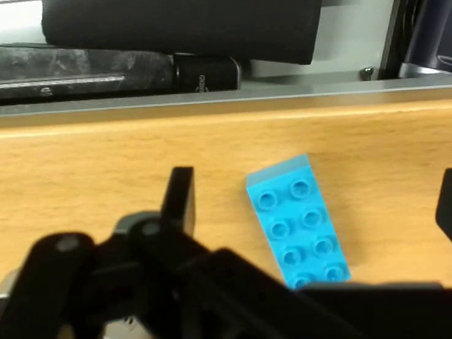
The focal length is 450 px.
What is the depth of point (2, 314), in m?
0.09
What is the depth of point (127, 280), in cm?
11.2
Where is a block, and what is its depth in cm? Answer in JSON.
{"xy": [296, 223], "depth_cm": 21.6}
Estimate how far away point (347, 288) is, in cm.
9.6
